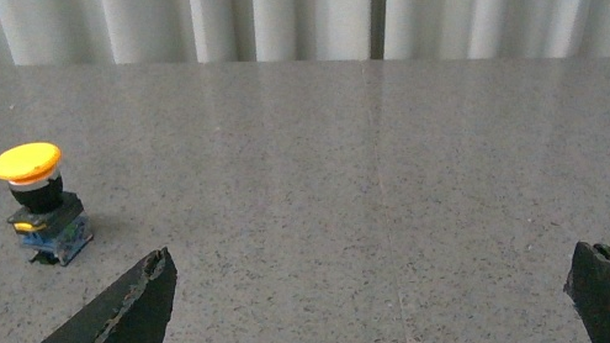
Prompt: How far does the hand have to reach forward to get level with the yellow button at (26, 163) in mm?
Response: Roughly 177 mm

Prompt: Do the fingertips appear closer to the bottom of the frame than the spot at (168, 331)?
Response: No

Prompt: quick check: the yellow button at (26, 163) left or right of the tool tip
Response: Left

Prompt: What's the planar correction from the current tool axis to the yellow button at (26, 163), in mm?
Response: Left 187 mm and down 86 mm

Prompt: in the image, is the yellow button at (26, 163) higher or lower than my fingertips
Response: Higher

